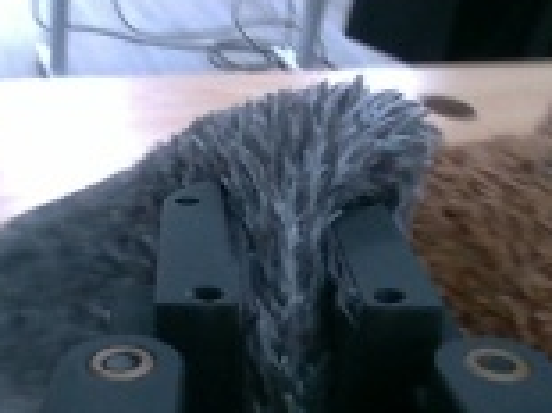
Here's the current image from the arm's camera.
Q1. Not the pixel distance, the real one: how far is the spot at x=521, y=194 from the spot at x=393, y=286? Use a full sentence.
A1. A string stretched from the spot at x=521, y=194 to the spot at x=393, y=286 would measure 262 millimetres.

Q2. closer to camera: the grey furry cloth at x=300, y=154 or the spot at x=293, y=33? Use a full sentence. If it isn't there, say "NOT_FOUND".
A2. Between the spot at x=293, y=33 and the grey furry cloth at x=300, y=154, the nearer to the camera turns out to be the grey furry cloth at x=300, y=154.

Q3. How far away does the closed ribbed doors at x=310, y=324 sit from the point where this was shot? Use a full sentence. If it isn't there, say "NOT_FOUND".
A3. NOT_FOUND

